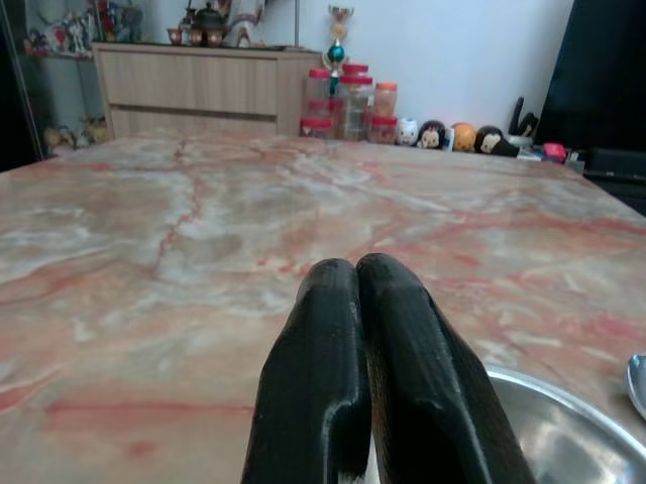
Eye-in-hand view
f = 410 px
### point 99,50 vs point 291,239, which is further away
point 99,50

### Tell me the distance from the viewpoint to point 596,370.
approximately 10.1 inches

### Compute the depth of point 194,317 in camera coordinates.
approximately 11.2 inches

### Given point 17,441 and point 98,323, return the one farther from the camera.
point 98,323

### point 115,321 further than 20 inches from cam
True or false?
false

### Based on this photo, what's the distance between point 596,370 and point 194,317?
approximately 10.5 inches

